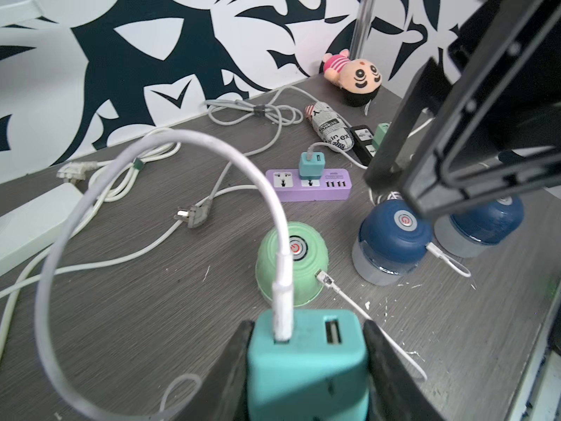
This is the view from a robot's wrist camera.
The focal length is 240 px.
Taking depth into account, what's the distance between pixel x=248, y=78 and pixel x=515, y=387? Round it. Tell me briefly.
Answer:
It's about 30 inches.
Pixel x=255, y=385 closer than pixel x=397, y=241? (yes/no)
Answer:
yes
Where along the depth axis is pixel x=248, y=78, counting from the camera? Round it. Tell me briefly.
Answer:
Roughly 25 inches.
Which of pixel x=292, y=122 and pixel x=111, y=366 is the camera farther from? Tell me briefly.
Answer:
That would be pixel x=292, y=122.
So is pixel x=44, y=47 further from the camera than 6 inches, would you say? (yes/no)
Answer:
yes
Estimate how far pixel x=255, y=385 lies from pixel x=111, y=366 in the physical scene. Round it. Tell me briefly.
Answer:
It's about 12 inches.
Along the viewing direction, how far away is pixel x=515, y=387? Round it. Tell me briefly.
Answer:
11 inches, roughly.
